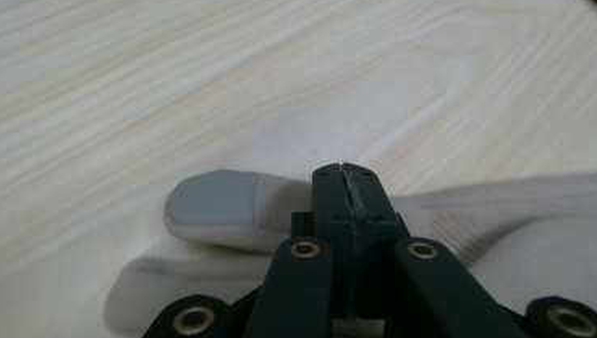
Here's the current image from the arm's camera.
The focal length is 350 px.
### What margin of depth does the spot at pixel 28,162 have over the spot at pixel 502,222, in centimetres? Format: JSON
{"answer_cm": 2.4}

### How much farther into the scene does the spot at pixel 304,114 lie than the spot at pixel 46,330, in centimetres? Format: JSON
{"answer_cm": 3.3}

### Which of the two, the spot at pixel 471,120 or the spot at pixel 209,233, is further from the camera? Format: JSON
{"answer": "spot at pixel 471,120"}

### What distance separates the spot at pixel 450,160 from the camera, in centimetres? Format: JSON
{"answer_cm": 12.9}

### Give me the direct distance from the spot at pixel 28,162 to the spot at pixel 304,114. I need it in centimetres. Format: JSON
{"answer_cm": 9.9}

